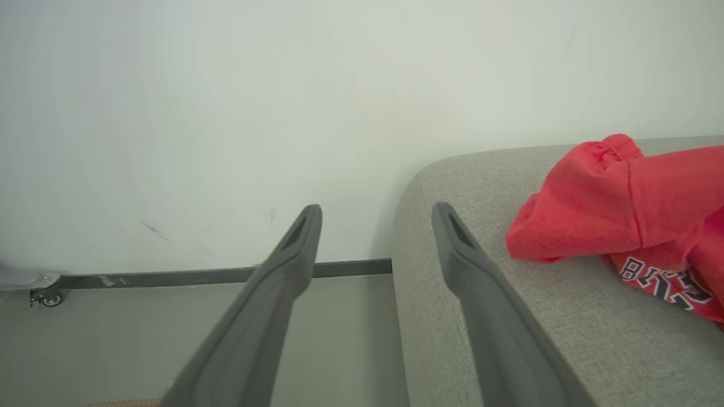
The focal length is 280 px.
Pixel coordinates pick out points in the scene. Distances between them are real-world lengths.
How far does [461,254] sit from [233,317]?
6.1 centimetres

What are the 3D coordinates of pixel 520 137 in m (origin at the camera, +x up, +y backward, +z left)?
(0.105, -0.451, -0.254)

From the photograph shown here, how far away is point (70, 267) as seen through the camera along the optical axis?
2.136ft

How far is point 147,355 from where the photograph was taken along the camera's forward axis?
1.785ft

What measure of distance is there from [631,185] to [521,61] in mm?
309

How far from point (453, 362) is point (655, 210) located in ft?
0.512

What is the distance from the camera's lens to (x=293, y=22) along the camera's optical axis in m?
0.363

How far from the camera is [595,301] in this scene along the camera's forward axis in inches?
7.20

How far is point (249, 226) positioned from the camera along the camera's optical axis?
0.582 meters

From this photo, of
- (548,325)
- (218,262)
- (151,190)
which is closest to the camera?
(548,325)

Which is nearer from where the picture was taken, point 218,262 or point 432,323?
point 432,323

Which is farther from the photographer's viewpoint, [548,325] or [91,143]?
[91,143]

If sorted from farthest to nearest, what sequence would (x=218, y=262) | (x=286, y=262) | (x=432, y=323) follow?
(x=218, y=262) → (x=432, y=323) → (x=286, y=262)

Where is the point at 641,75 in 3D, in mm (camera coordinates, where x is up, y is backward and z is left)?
(183, -385, -401)

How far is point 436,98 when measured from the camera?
41.6 cm

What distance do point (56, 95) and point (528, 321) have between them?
0.667m

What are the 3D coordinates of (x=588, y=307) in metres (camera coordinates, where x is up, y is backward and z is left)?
(-0.069, -0.181, -0.149)

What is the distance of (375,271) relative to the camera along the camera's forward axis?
0.661 meters

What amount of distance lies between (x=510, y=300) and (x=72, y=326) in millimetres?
920

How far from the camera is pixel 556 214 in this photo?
18.0 centimetres

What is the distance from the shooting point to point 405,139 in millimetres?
459

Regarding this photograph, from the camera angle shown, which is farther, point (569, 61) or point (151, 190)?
point (151, 190)

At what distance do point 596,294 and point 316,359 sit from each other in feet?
1.558
